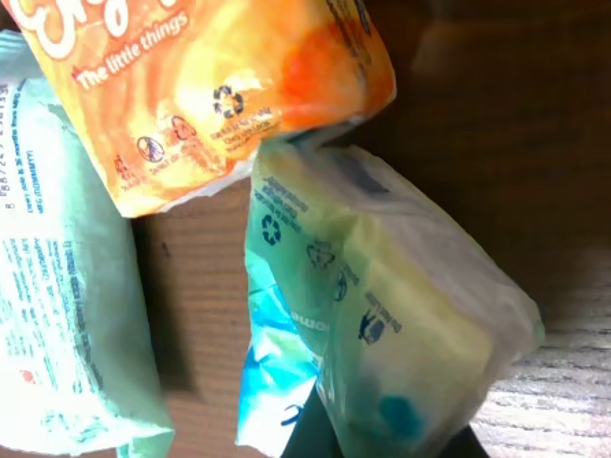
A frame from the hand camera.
In this image, the packet at pixel (40,309) sits on the gripper's left.
Along where the gripper points, the separation between its tips and the packet at pixel (40,309) is 1.3 centimetres.
The planar move that aligns the end effector with the yellow snack bag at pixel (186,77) is 2.7 centimetres to the left and 6.6 centimetres up.
